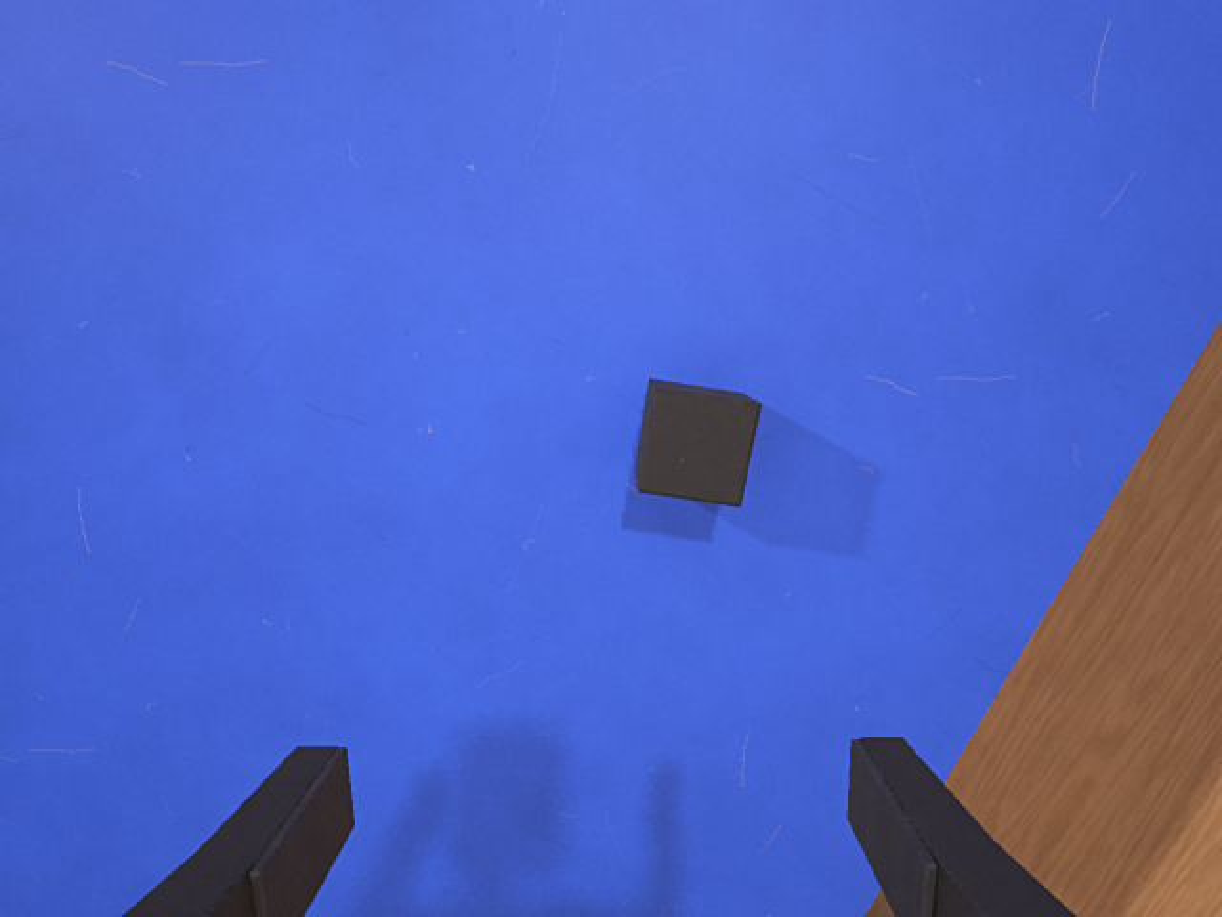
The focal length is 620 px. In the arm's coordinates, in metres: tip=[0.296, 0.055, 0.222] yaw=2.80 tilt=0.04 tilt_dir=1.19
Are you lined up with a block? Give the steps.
Block: pixel (695, 442)
Spot straight below the gripper: (610, 509)
Gap right in the image: about 0.030 m
Gap up in the image: about 0.033 m
Image right, in the arm's axes = (cos(yaw), sin(yaw)) = (cos(2.80), sin(2.80)) = (-0.942, 0.335)
Image up, in the arm's axes = (-sin(yaw), cos(yaw)) = (-0.335, -0.942)
Move = gap right * image right + gap up * image up = 0.030 * (-0.942, 0.335) + 0.033 * (-0.335, -0.942) = (-0.039, -0.021) m
New position = tip + move = (0.296, 0.055) + (-0.039, -0.021) = (0.257, 0.034) m
Distance to move = sqrt((-0.039)^2 + (-0.021)^2) = 0.044 m
Lined up (within 0.02 m)? 0.044 >= 0.02, so no
